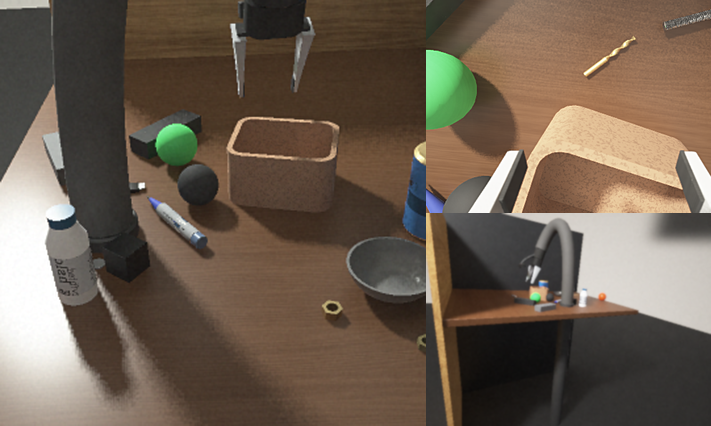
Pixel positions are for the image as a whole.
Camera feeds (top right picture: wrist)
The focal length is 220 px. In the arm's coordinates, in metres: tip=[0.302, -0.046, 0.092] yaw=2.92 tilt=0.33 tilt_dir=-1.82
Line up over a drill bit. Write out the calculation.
Drill bit: at (607, 57)
Spot straight below the gripper: (600, 98)
Gap right in the picture ≈ 0.007 m
Gap up in the picture ≈ 0.039 m
Picture right, in the arm's axes = (cos(yaw), sin(yaw)) = (cos(2.92), sin(2.92)) = (-0.976, 0.220)
Picture up, in the arm's axes = (-sin(yaw), cos(yaw)) = (-0.220, -0.976)
Move = gap right * picture right + gap up * picture up = 0.007 * (-0.976, 0.220) + 0.039 * (-0.220, -0.976) = (-0.015, -0.037) m
Goal = tip + move = (0.302, -0.046) + (-0.015, -0.037) = (0.287, -0.083) m
Distance to move = sqrt((-0.015)^2 + (-0.037)^2) = 0.040 m
Lined up before moving (within 0.02 m)? 0.040 >= 0.02, so no
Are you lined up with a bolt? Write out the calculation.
Bolt: at (696, 18)
Spot straight below the gripper: (600, 98)
Gap right in the picture ≈ 0.082 m
Gap up in the picture ≈ 0.073 m
Picture right, in the arm's axes = (cos(yaw), sin(yaw)) = (cos(2.92), sin(2.92)) = (-0.976, 0.220)
Picture up, in the arm's axes = (-sin(yaw), cos(yaw)) = (-0.220, -0.976)
Move = gap right * picture right + gap up * picture up = 0.082 * (-0.976, 0.220) + 0.073 * (-0.220, -0.976) = (-0.096, -0.053) m
Goal = tip + move = (0.302, -0.046) + (-0.096, -0.053) = (0.206, -0.099) m
Distance to move = sqrt((-0.096)^2 + (-0.053)^2) = 0.110 m
Lined up (within 0.02 m)? 0.110 >= 0.02, so no
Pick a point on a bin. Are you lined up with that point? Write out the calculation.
Bin: at (603, 208)
Spot straight below the gripper: (600, 98)
Gap right in the picture ≈ 0.003 m
Gap up in the picture ≈ -0.121 m
Picture right, in the arm's axes = (cos(yaw), sin(yaw)) = (cos(2.92), sin(2.92)) = (-0.976, 0.220)
Picture up, in the arm's axes = (-sin(yaw), cos(yaw)) = (-0.220, -0.976)
Move = gap right * picture right + gap up * picture up = 0.003 * (-0.976, 0.220) + (-0.121) * (-0.220, -0.976) = (0.024, 0.119) m
Goal = tip + move = (0.302, -0.046) + (0.024, 0.119) = (0.326, 0.073) m
Distance to move = sqrt(0.024^2 + 0.119^2) = 0.121 m
Lined up (within 0.02 m)? 0.121 >= 0.02, so no
